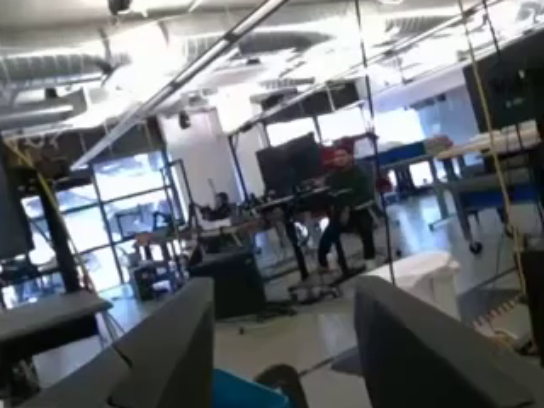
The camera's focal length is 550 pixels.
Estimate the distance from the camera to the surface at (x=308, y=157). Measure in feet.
It's 15.7 feet away.
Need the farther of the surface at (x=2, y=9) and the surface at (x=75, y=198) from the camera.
The farther one is the surface at (x=75, y=198).
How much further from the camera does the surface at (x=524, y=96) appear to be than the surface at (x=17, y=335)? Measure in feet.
The surface at (x=524, y=96) sits 5.6 feet further back.
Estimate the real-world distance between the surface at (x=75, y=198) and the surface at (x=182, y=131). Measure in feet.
Around 4.0 feet, point to point.
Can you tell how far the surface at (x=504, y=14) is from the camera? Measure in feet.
Depth: 17.6 feet.
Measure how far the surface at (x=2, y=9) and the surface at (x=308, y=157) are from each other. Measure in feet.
Estimated: 8.9 feet.
